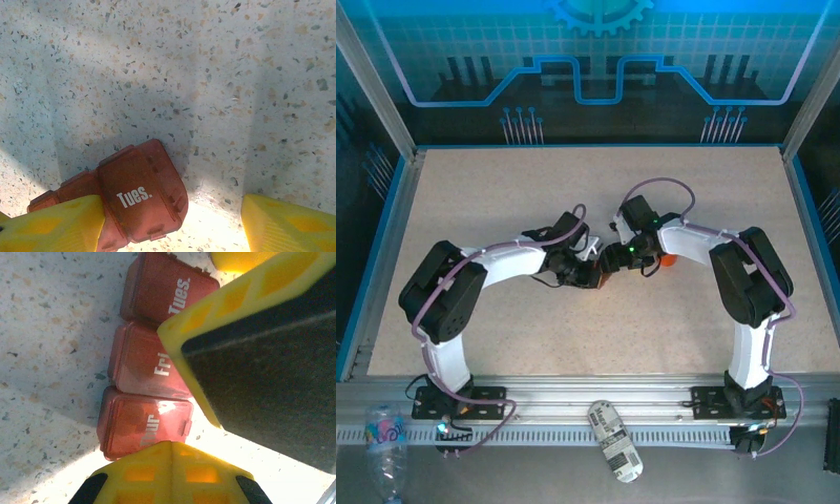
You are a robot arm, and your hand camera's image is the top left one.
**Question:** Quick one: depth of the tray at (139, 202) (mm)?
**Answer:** 85

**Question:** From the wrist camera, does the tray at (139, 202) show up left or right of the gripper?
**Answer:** left

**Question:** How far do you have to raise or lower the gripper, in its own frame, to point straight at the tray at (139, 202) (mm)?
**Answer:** up: 7

